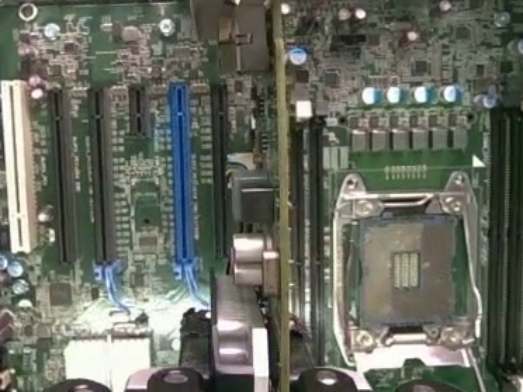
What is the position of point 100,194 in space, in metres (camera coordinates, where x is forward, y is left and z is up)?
(0.275, 0.082, 0.001)

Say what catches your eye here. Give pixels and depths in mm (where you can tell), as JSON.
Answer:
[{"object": "motherboard", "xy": [128, 197], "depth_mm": 282}, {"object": "cpu socket", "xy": [403, 267], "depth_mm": 300}, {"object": "gpu", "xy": [279, 238]}]

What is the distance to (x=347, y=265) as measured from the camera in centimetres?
29.8

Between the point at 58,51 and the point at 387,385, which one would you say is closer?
the point at 58,51

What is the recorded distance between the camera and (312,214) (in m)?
0.29

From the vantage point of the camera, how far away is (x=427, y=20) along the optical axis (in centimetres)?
28.4

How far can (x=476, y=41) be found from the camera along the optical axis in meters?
0.29

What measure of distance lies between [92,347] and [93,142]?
10.8cm

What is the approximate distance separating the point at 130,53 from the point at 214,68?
0.142ft

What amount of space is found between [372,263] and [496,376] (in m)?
0.09

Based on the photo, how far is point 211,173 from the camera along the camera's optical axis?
0.28 metres

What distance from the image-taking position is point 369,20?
280mm

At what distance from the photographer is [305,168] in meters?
0.29

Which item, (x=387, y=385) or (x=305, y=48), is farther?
(x=387, y=385)

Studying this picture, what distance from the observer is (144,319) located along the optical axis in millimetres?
291

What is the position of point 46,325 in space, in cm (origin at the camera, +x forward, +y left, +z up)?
(28.7, 11.3, -6.8)

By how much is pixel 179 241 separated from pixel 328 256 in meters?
0.08
